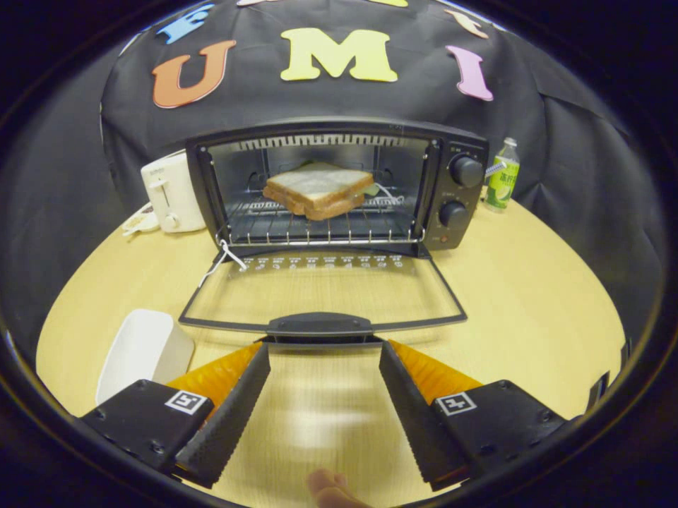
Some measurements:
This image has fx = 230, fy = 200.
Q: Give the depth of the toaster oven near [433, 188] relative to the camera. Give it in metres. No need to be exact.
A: 0.23
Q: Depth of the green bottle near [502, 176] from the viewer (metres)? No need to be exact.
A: 0.35
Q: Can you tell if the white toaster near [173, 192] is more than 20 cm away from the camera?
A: Yes.
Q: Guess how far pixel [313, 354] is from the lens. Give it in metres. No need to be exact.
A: 0.17
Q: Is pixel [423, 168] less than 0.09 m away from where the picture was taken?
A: No.
